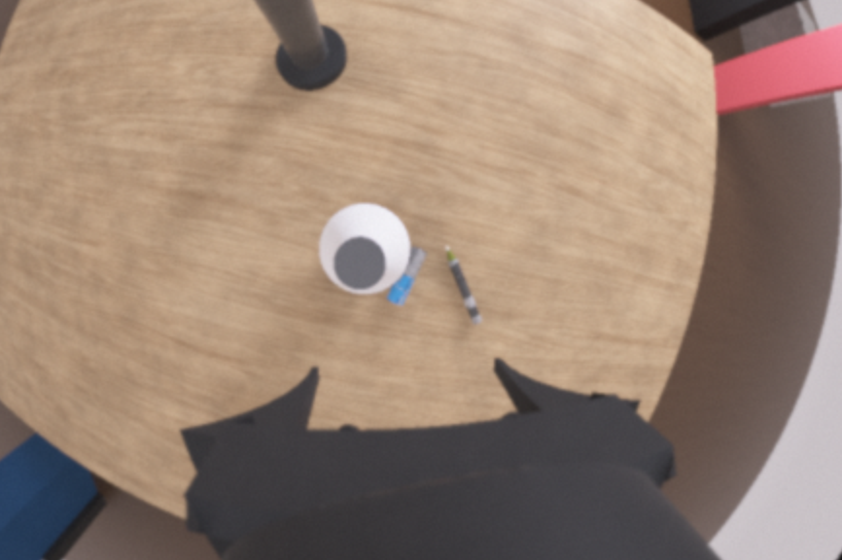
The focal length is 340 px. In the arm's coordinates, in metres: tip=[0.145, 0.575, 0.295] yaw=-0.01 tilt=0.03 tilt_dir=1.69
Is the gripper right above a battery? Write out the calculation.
Battery: pixel (407, 279)
Spot straight below the gripper: (386, 257)
Error right in the picture: about 0.022 m
Error up in the picture: about -0.024 m
Picture right, in the arm's axes = (cos(yaw), sin(yaw)) = (cos(-0.01), sin(-0.01)) = (1.000, -0.010)
Picture up, in the arm's axes = (-sin(yaw), cos(yaw)) = (0.010, 1.000)
Move = error right * picture right + error up * picture up = 0.022 * (1.000, -0.010) + (-0.024) * (0.010, 1.000) = (0.022, -0.024) m
Target = tip + move = (0.145, 0.575) + (0.022, -0.024) = (0.167, 0.551) m
Length of the move = sqrt(0.022^2 + (-0.024)^2) = 0.033 m
Lined up (within 0.02 m)? 0.033 >= 0.02, so no
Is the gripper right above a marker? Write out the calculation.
Marker: pixel (463, 286)
Spot straight below the gripper: (386, 257)
Error right in the picture: about 0.092 m
Error up in the picture: about -0.037 m
Picture right, in the arm's axes = (cos(yaw), sin(yaw)) = (cos(-0.01), sin(-0.01)) = (1.000, -0.010)
Picture up, in the arm's axes = (-sin(yaw), cos(yaw)) = (0.010, 1.000)
Move = error right * picture right + error up * picture up = 0.092 * (1.000, -0.010) + (-0.037) * (0.010, 1.000) = (0.092, -0.038) m
Target = tip + move = (0.145, 0.575) + (0.092, -0.038) = (0.237, 0.537) m
Length of the move = sqrt(0.092^2 + (-0.038)^2) = 0.100 m
Lined up (within 0.02 m)? 0.100 >= 0.02, so no
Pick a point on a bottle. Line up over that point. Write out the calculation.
Bottle: pixel (364, 253)
Spot straight below the gripper: (386, 257)
Error right in the picture: about -0.018 m
Error up in the picture: about 0.034 m
Picture right, in the arm's axes = (cos(yaw), sin(yaw)) = (cos(-0.01), sin(-0.01)) = (1.000, -0.010)
Picture up, in the arm's axes = (-sin(yaw), cos(yaw)) = (0.010, 1.000)
Move = error right * picture right + error up * picture up = -0.018 * (1.000, -0.010) + 0.034 * (0.010, 1.000) = (-0.018, 0.034) m
Target = tip + move = (0.145, 0.575) + (-0.018, 0.034) = (0.127, 0.609) m
Length of the move = sqrt((-0.018)^2 + 0.034^2) = 0.038 m
Lined up before moving (within 0.02 m)? 0.038 >= 0.02, so no
